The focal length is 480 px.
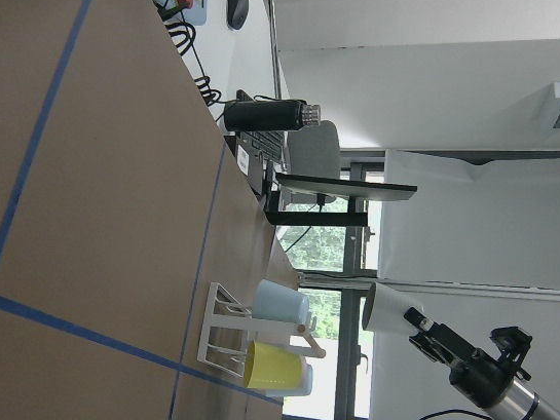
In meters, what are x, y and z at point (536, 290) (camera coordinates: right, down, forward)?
(0.728, 0.228, 1.376)

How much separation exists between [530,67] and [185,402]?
2.30 m

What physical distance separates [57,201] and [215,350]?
48.4cm

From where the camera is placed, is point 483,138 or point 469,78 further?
point 483,138

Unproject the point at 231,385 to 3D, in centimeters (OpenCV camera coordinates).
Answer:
(-9.6, 34.9, 93.4)

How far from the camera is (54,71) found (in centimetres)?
42.6

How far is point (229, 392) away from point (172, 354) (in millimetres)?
294

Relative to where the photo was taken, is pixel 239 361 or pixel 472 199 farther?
pixel 472 199

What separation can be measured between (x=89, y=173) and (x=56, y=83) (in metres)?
0.09

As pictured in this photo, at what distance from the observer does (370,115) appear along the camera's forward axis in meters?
2.82

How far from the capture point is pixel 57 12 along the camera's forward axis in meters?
0.43

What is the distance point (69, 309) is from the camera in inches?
17.77

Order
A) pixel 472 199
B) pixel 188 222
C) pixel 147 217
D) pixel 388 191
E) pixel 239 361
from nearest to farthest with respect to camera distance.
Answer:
pixel 147 217
pixel 188 222
pixel 239 361
pixel 388 191
pixel 472 199

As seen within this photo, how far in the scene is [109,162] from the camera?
514 millimetres

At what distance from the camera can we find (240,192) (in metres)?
0.96

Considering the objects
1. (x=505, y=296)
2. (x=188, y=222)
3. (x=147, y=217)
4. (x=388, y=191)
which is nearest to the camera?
(x=147, y=217)

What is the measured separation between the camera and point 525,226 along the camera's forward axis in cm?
273.9

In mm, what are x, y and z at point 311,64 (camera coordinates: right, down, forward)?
(162, -748, 2485)

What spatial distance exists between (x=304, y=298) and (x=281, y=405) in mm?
719

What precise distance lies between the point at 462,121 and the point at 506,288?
159.4 cm

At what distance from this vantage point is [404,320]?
0.75 m

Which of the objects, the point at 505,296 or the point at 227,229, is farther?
the point at 505,296

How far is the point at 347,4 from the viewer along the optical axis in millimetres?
2439
